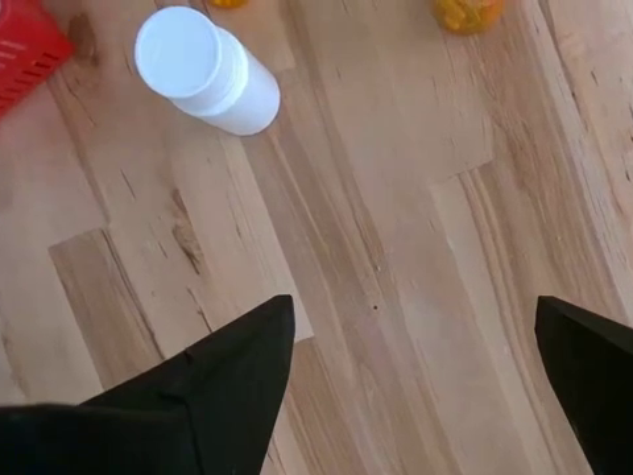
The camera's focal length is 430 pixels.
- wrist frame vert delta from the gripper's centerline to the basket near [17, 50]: 6.9 cm up
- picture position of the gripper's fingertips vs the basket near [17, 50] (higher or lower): lower
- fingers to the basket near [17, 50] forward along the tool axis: 13.3 cm
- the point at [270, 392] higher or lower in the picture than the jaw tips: lower
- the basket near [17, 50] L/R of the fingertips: left
